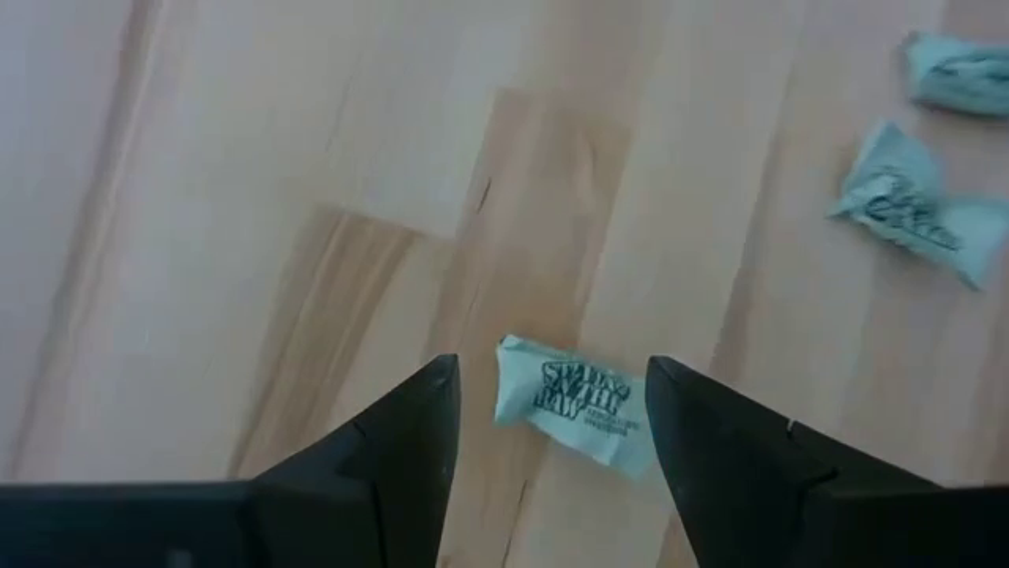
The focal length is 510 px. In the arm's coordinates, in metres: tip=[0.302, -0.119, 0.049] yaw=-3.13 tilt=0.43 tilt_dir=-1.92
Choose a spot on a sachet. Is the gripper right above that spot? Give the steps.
Sachet: at (573, 401)
Spot straight below the gripper: (523, 366)
Error right in the picture ~ 0.015 m
Error up in the picture ~ -0.010 m
Picture right, in the arm's axes = (cos(yaw), sin(yaw)) = (cos(-3.13), sin(-3.13)) = (-1.000, -0.012)
Picture up, in the arm's axes = (-sin(yaw), cos(yaw)) = (0.012, -1.000)
Move = error right * picture right + error up * picture up = 0.015 * (-1.000, -0.012) + (-0.010) * (0.012, -1.000) = (-0.015, 0.010) m
Target = tip + move = (0.302, -0.119) + (-0.015, 0.010) = (0.287, -0.109) m
Distance to move = sqrt((-0.015)**2 + 0.010**2) = 0.018 m
Lined up (within 0.02 m)? 0.018 < 0.02, so yes
